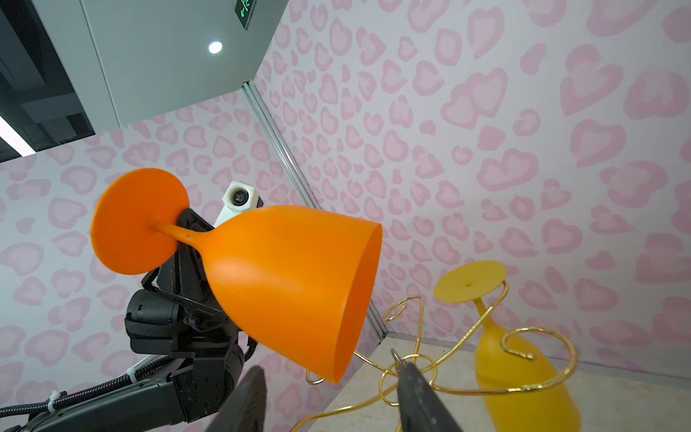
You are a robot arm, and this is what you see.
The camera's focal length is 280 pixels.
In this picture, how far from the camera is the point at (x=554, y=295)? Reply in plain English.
That's 548mm.

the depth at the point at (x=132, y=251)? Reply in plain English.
Maybe 187mm.

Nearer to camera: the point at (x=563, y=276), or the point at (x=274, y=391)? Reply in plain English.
the point at (x=563, y=276)

